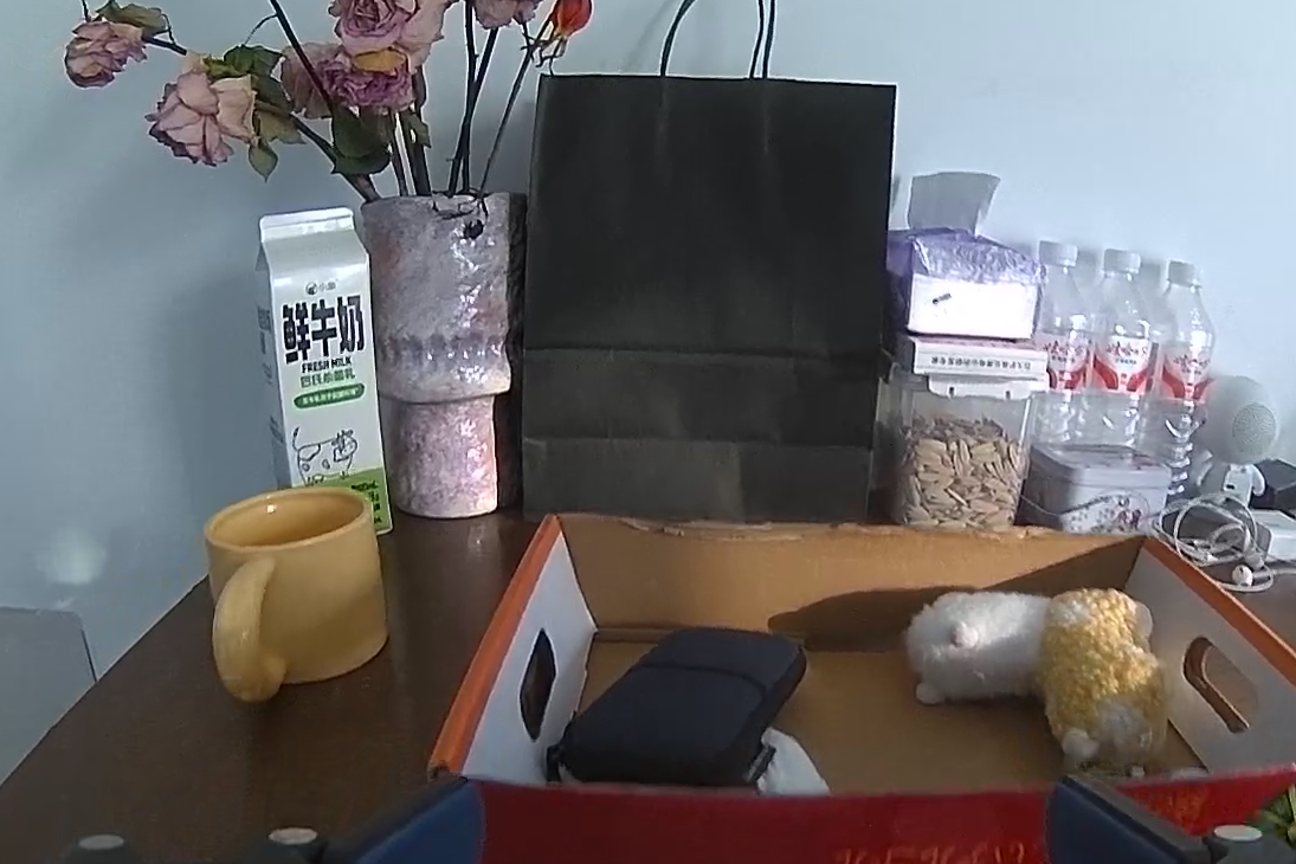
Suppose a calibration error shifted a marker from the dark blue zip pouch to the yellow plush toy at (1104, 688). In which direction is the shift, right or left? right
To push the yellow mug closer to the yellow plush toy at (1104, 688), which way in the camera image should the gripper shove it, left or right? right
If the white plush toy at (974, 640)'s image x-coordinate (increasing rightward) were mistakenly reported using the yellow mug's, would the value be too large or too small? too small
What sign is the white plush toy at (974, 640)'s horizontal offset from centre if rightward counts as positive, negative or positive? positive
